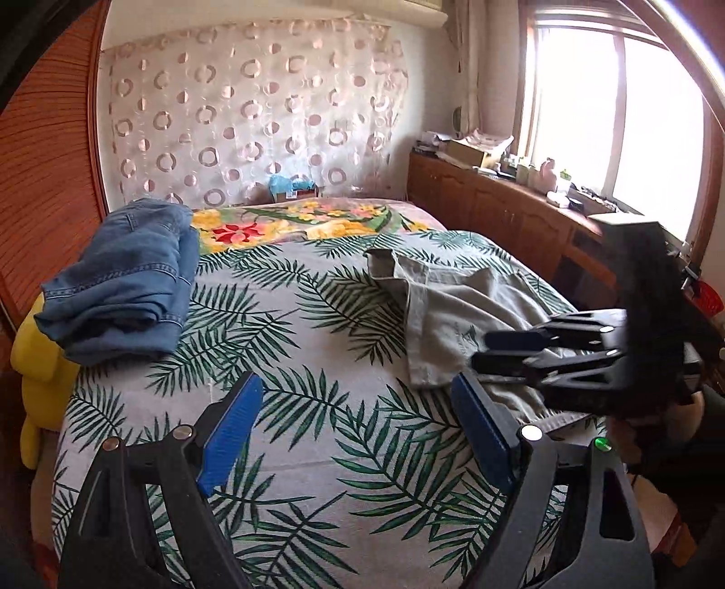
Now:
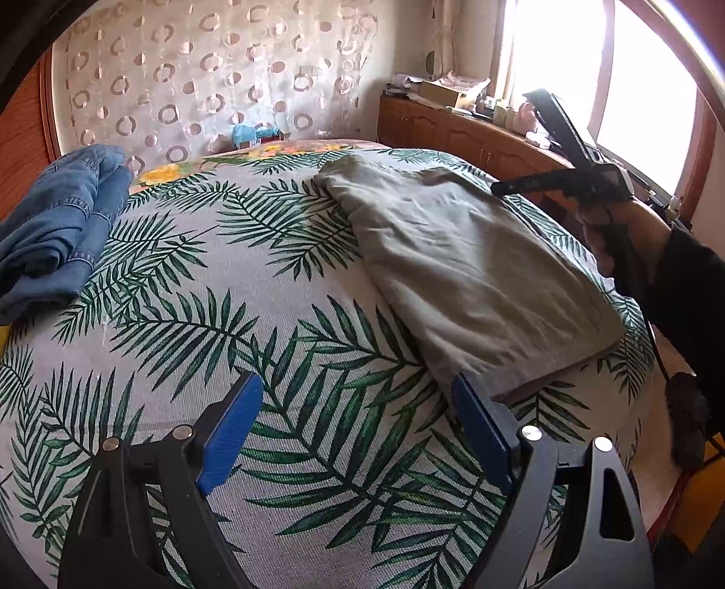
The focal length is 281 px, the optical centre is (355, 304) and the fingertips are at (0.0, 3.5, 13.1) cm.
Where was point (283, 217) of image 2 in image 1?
[354, 307]
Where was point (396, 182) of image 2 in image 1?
[441, 277]
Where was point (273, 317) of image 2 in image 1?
[359, 393]
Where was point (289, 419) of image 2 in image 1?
[378, 461]
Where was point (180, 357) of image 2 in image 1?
[291, 419]
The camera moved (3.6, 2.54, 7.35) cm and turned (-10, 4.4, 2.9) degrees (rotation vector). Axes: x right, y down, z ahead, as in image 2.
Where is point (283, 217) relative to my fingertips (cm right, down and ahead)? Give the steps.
Same point in image 1: (354, 307)
Lens distortion: too large to triangulate
Depth: about 22.9 cm
Right of the camera: about -6.2 cm
Down from the camera: about -7.6 cm
From the fingertips = (right, down, depth) - fingertips = (-6.2, -7.6, 22.9) - (0.0, 3.5, 13.1) = (-6.2, -11.1, 9.8) cm
Between the fingers? no
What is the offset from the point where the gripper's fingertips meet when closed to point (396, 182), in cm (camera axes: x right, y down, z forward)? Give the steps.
Same point in image 1: (441, 277)
Lens distortion: too large to triangulate
Depth: about 27.6 cm
Right of the camera: about 4.3 cm
Down from the camera: about -12.9 cm
From the fingertips = (right, down, depth) - fingertips = (4.3, -12.9, 27.6) - (0.0, 3.5, 13.1) = (4.3, -16.4, 14.5) cm
Between the fingers? no
